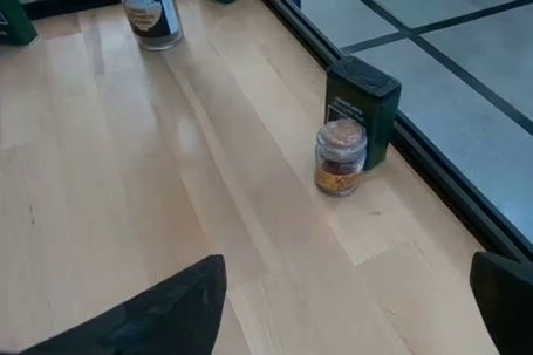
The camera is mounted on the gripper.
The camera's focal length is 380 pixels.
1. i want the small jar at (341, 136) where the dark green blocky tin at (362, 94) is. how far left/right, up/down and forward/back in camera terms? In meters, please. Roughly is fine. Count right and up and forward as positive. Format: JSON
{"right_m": 0.02, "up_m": 0.03, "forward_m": 0.00}
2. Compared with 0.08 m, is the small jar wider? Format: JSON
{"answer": false}
